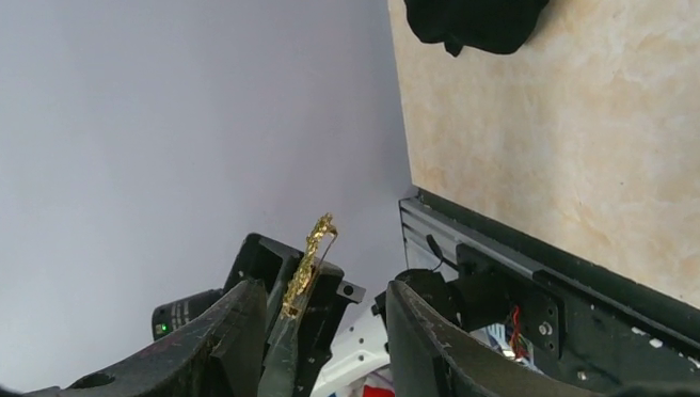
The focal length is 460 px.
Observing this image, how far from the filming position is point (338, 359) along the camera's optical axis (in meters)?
0.53

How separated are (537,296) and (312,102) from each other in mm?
454

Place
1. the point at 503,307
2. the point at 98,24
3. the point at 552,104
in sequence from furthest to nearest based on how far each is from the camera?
the point at 98,24
the point at 503,307
the point at 552,104

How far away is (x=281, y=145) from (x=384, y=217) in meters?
0.23

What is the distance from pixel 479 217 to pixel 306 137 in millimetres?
316

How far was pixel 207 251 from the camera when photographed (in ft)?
2.47

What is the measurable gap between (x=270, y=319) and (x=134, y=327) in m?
0.63

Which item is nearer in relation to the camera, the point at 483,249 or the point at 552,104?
the point at 552,104

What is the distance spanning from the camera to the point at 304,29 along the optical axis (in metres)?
0.73

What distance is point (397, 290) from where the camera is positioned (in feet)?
0.41

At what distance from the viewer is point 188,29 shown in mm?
680

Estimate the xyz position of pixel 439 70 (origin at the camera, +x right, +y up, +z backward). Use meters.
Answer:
(0.111, 0.159, -0.590)

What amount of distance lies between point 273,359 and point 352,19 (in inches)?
24.76

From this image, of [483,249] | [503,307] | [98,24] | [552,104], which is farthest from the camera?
[98,24]

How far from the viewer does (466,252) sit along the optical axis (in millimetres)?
613

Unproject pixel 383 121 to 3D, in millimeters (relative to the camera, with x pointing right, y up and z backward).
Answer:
(56, 131, -794)

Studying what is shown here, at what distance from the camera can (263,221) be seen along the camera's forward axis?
0.77m

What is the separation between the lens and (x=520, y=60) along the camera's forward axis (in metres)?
0.44

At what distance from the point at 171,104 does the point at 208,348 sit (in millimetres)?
677

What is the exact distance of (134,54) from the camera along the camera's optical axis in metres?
0.67

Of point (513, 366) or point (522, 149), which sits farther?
point (522, 149)

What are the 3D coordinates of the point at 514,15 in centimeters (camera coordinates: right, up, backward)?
(13.1, 14.5, -37.7)

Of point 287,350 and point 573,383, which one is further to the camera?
point 573,383
